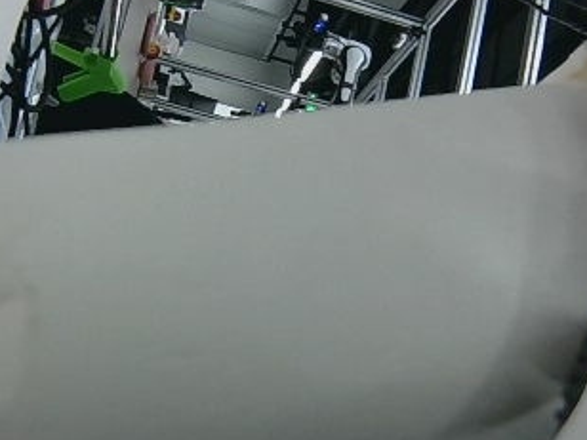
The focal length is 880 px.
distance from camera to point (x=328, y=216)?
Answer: 10.5 centimetres.
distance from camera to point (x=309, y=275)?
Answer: 10.1 centimetres.
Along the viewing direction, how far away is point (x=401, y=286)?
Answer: 10.1 centimetres.
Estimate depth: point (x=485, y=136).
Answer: 11.3 centimetres.
